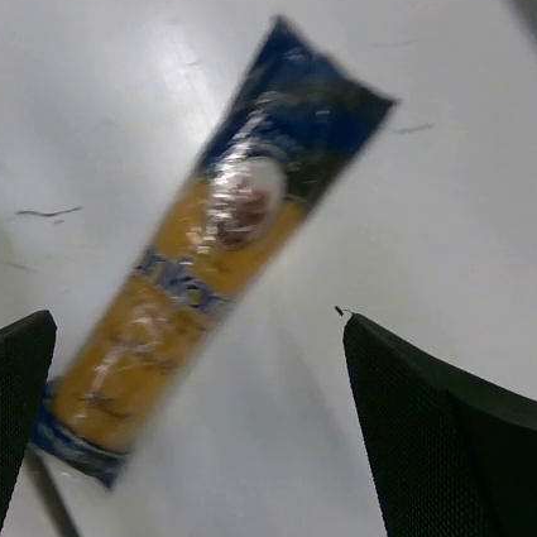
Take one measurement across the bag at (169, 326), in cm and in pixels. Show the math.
Actual span ≈ 27.3 cm
Endpoints: (79, 471), (334, 64)
Span in the image = sqrt((334 - 79)^2 + (471 - 64)^2) = 480 px
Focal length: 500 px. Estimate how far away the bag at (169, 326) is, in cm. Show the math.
Depth = focal length * actual span / span in the image = 500 * 27.3 / 480 = 28.4 cm
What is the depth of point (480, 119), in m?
0.304
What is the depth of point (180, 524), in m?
0.308
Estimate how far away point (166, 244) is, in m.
0.279
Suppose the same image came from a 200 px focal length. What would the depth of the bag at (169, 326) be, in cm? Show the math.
Depth = focal length * actual span / span in the image = 200 * 27.3 / 480 = 11.4 cm
